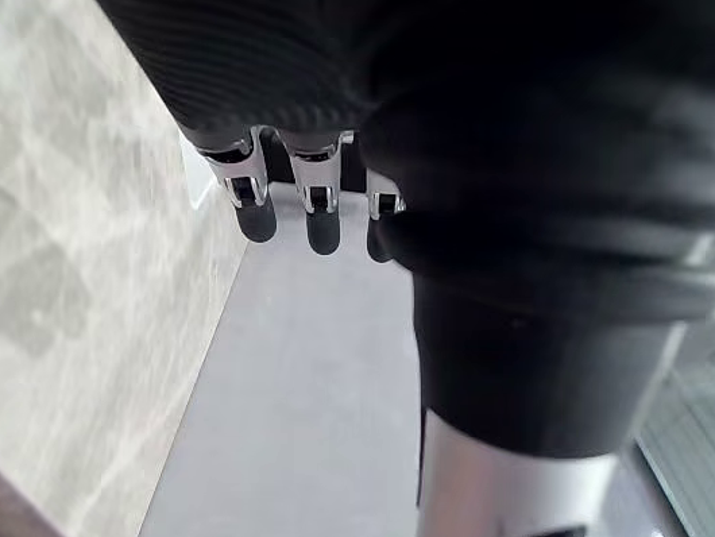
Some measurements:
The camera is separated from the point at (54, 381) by 120 millimetres.
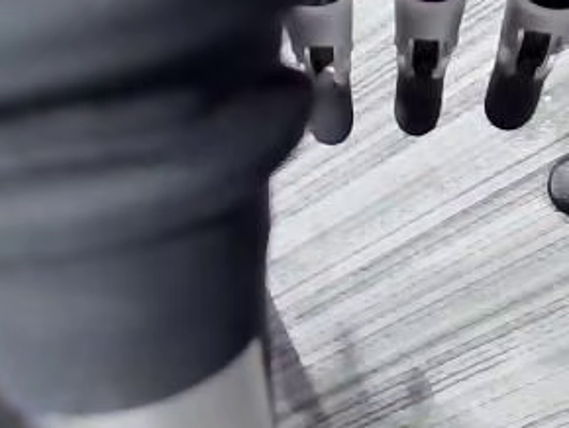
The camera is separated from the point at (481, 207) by 593 millimetres.
